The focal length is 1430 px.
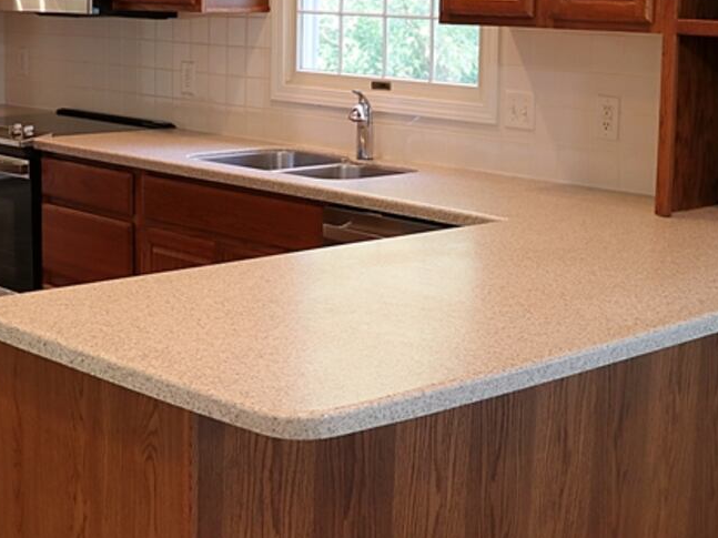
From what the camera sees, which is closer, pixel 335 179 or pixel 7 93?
pixel 335 179

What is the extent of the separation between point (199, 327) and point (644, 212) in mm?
1701

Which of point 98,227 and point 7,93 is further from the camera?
point 7,93

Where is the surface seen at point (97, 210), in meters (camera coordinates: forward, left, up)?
(4.85, 0.89, 0.20)

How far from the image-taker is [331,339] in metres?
2.32

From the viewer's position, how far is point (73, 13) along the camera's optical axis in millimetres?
5260

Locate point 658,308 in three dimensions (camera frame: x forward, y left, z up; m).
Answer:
(2.62, -0.54, -0.07)

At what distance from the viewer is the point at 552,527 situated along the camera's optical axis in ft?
9.25

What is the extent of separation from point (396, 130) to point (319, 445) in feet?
8.13

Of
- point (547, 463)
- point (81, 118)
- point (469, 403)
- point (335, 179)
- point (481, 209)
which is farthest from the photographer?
point (81, 118)

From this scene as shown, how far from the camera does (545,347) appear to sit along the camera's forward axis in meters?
2.32

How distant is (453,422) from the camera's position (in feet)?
8.44

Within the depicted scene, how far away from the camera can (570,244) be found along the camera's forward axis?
325 centimetres

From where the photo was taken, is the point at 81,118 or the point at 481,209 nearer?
the point at 481,209

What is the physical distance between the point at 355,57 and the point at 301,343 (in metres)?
2.74

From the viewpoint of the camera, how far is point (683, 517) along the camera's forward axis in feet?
10.3

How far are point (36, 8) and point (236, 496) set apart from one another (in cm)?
364

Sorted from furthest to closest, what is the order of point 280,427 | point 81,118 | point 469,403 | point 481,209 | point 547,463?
point 81,118, point 481,209, point 547,463, point 469,403, point 280,427

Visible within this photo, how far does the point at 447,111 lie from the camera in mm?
4512

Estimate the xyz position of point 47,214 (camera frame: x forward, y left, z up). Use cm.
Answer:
(508, 112, 19)

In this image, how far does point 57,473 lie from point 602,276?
3.78 ft

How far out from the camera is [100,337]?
226 cm

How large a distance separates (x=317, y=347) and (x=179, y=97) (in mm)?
3441
